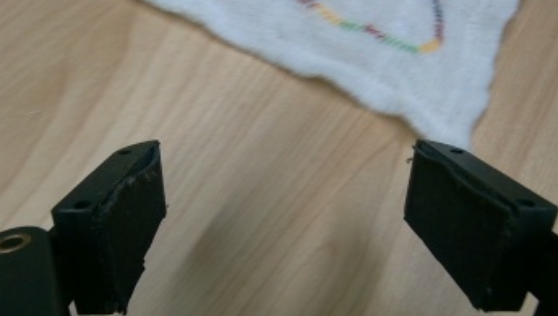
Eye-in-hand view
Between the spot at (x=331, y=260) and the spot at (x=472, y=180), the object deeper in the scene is the spot at (x=331, y=260).
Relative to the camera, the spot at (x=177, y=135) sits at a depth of 13 cm.
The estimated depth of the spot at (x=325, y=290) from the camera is 11 cm.
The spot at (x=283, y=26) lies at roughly 16 cm from the camera.
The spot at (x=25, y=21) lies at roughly 15 cm from the camera.
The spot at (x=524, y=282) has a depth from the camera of 7 cm.
